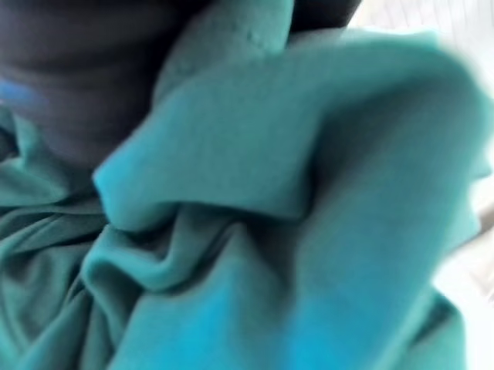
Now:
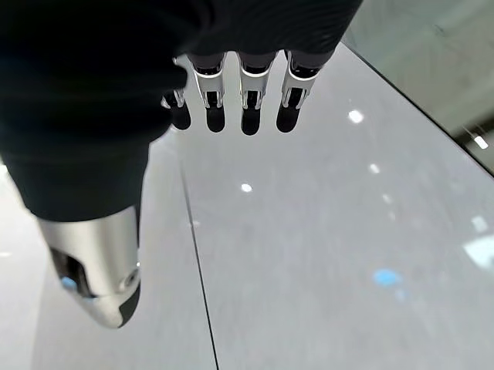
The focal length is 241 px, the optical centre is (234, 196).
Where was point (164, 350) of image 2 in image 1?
out of view
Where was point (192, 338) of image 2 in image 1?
out of view
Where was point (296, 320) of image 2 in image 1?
out of view
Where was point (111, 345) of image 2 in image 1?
out of view
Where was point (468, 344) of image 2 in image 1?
out of view
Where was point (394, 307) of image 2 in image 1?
out of view
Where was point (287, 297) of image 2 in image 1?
out of view
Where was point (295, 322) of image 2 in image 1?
out of view
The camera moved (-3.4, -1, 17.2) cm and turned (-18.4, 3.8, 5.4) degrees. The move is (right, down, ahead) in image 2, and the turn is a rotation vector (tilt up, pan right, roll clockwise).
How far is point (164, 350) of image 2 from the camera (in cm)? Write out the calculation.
In image 1: out of view, so can't triangulate
Depth by eye ≈ 54.3 cm
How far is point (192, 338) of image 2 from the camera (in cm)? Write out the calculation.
In image 1: out of view, so can't triangulate
Depth by eye ≈ 54.9 cm
